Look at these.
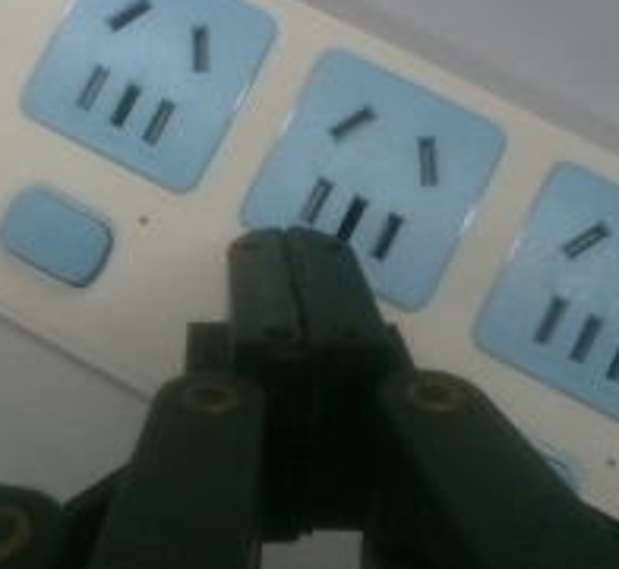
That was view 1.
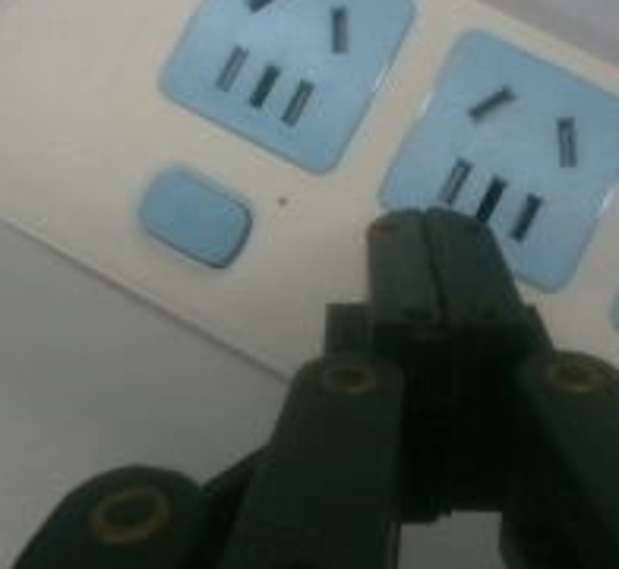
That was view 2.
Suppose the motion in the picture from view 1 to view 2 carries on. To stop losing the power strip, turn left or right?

right

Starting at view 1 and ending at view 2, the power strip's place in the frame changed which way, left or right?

right

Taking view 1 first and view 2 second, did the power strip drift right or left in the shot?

right

